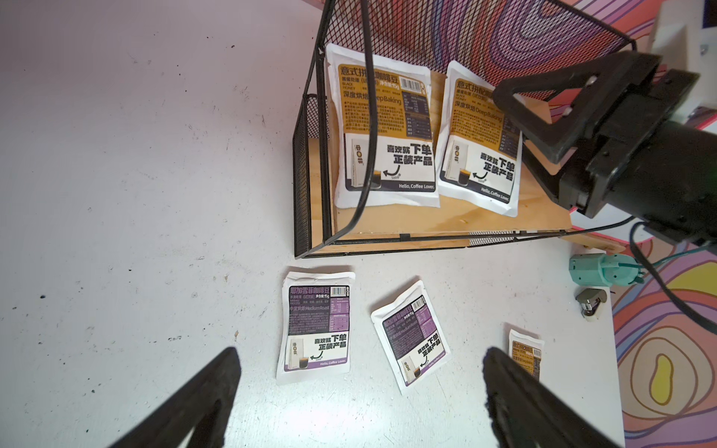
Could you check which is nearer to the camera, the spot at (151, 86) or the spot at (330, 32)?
the spot at (330, 32)
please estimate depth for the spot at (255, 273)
31.1cm
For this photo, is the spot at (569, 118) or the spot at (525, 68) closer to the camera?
the spot at (569, 118)
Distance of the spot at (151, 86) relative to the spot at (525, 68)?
63.7cm
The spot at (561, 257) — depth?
53.8cm
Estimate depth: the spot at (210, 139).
31.5cm
